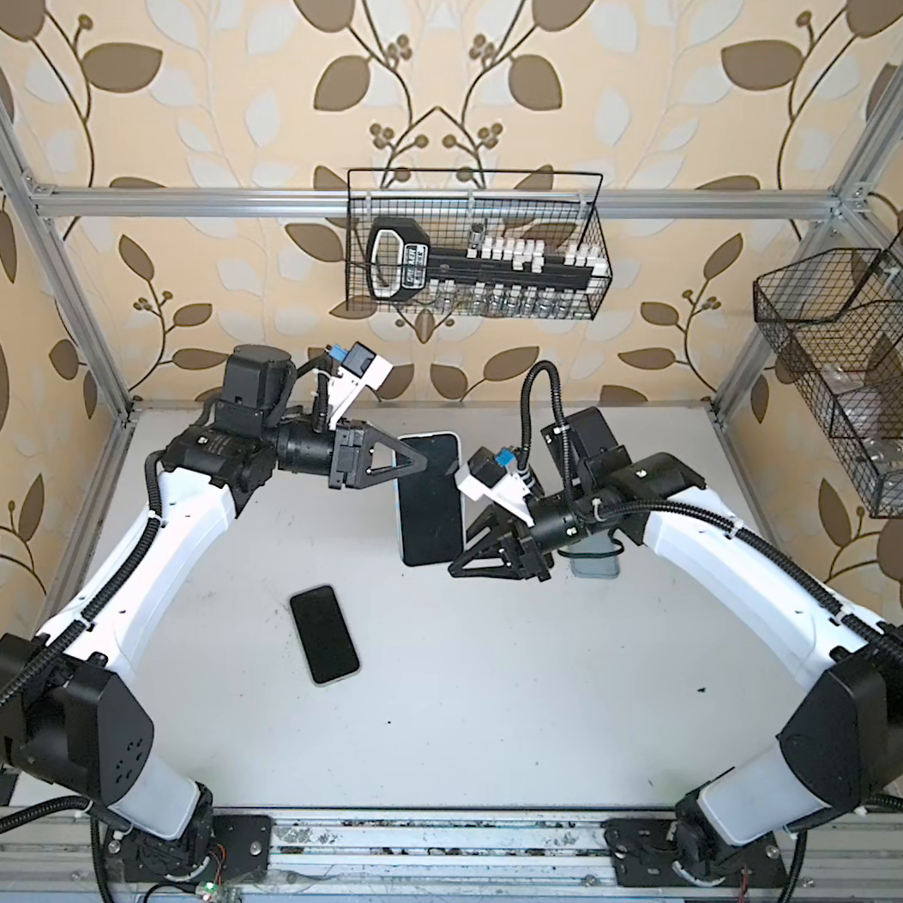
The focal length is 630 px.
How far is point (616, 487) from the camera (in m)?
0.581
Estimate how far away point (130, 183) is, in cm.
93.8
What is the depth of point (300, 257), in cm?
102.0
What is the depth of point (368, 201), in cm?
90.9
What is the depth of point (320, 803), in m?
0.794
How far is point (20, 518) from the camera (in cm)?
94.9
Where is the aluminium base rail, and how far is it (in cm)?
(529, 853), 75.9 cm
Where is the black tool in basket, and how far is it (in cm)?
(402, 261), 84.7 cm
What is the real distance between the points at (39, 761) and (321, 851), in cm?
43.8
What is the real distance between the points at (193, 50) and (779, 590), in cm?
88.6
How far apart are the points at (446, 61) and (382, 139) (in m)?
0.126
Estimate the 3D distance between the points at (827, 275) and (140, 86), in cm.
102.2
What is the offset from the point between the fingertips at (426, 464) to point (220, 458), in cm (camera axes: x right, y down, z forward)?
-19.0, -0.4, -10.8
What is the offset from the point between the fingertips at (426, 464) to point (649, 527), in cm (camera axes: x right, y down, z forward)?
19.3, 5.8, -10.1
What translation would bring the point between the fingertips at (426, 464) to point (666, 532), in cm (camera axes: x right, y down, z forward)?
20.3, 6.1, -11.4
